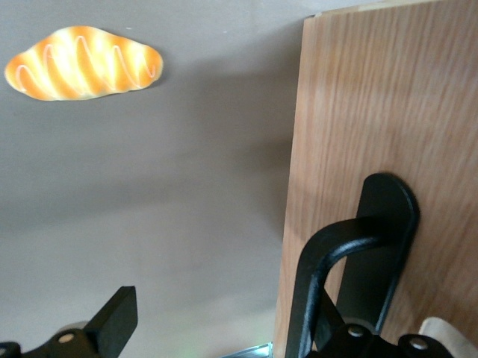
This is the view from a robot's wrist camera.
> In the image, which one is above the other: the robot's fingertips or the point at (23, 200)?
The point at (23, 200).
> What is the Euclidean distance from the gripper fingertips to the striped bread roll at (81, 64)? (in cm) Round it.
22 centimeters.
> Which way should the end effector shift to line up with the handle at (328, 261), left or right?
Right.
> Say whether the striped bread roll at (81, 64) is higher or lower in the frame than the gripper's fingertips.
Higher.
